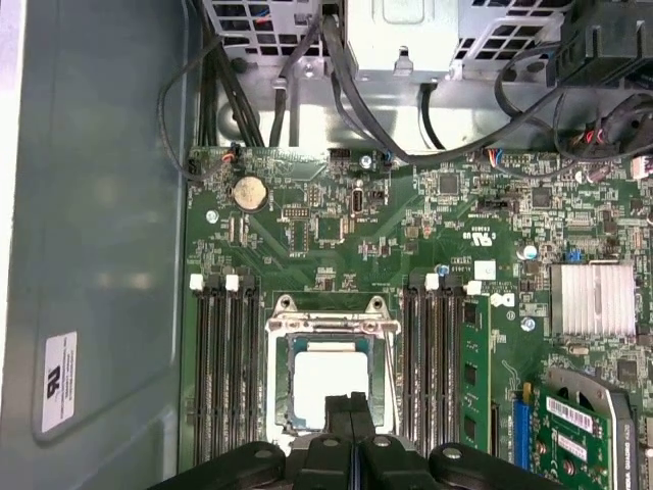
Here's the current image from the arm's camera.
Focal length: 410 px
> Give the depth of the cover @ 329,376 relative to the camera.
Around 23.5 centimetres.
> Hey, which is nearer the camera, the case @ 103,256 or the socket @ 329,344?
The case is closer to the camera.
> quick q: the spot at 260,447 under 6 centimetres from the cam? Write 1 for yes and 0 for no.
0
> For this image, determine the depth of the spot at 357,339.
Approximately 24.0 centimetres.
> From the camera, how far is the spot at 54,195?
I'd say 13.0 centimetres.
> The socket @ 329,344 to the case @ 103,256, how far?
About 13.1 centimetres apart.
